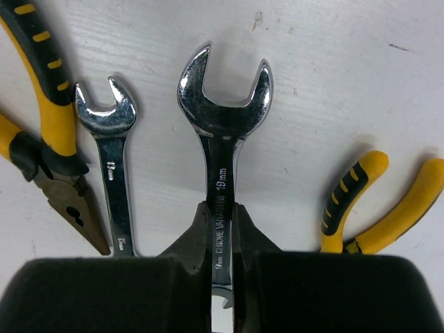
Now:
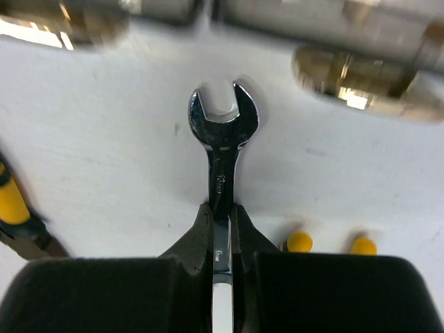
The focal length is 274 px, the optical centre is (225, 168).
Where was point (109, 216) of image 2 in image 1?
[161, 149]
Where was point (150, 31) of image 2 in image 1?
out of view
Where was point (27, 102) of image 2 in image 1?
out of view
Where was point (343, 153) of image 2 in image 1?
[426, 47]
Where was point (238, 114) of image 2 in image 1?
moved
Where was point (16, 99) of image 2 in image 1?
out of view
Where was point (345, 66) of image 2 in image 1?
out of view
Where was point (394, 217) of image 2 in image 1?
out of view
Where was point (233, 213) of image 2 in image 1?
on the gripper
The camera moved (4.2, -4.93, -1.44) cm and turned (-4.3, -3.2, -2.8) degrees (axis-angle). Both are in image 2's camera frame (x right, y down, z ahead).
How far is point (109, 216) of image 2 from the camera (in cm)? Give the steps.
Same point in image 1: (161, 149)
Lens distortion: small
Without the rotation = (161, 149) rotated by (4.3, 3.2, 2.8) degrees = (178, 126)
Parallax in y = 126 - 216 = -90 px
Pixels from centre = 126 - 168 = -42 px
Depth = (focal length × move down - pixels from centre × move ahead) / parallax = (274 × (-4.93) - (-42) × (-1.44)) / (-90) = (-1350.82 - 60.48) / (-90) = -1411.3 / (-90) = 15.7 cm
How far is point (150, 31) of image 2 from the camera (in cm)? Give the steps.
Same point in image 1: out of view, so can't triangulate
Estimated depth ≈ 9.3 cm
